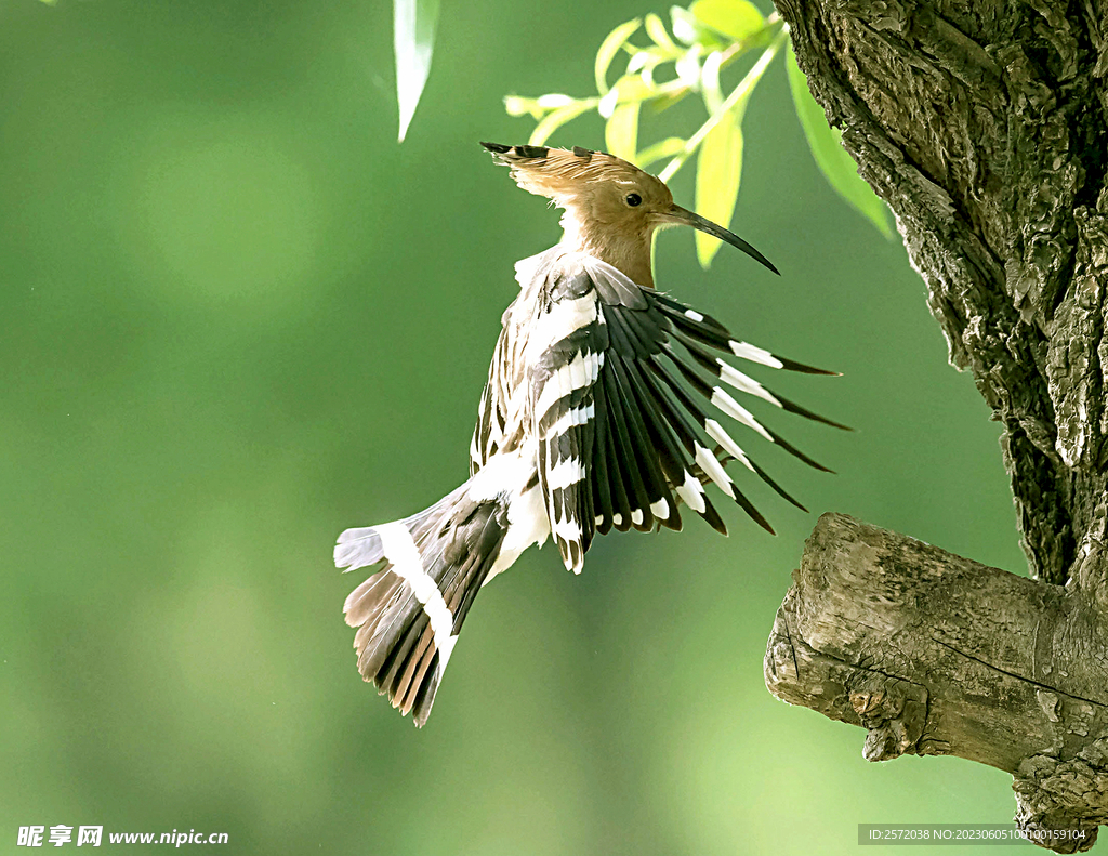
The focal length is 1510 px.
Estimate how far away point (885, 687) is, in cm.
53.7
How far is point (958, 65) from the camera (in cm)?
54.5
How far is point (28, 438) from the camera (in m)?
1.001
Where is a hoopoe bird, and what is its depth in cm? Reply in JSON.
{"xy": [569, 422], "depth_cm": 56.1}
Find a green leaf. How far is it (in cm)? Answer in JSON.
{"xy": [834, 152], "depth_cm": 74.6}
